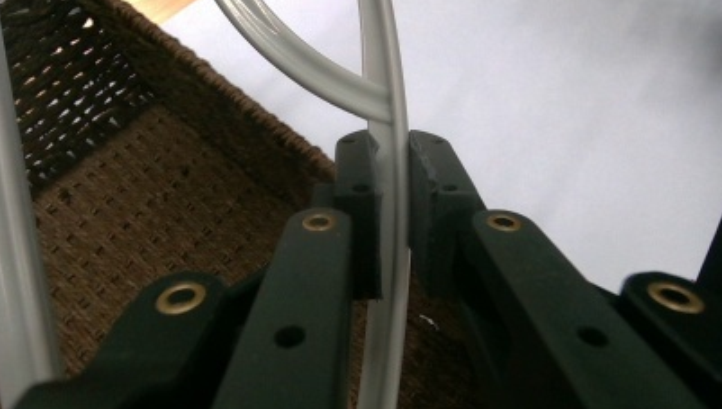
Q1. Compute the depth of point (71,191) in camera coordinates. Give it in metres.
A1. 0.294 m

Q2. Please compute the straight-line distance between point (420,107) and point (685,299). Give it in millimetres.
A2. 294 mm

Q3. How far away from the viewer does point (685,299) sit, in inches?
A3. 2.5 in

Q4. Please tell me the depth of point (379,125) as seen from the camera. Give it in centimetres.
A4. 11.0 cm

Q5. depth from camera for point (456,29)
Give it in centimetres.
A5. 38.2 cm

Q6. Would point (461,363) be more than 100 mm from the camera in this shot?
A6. Yes

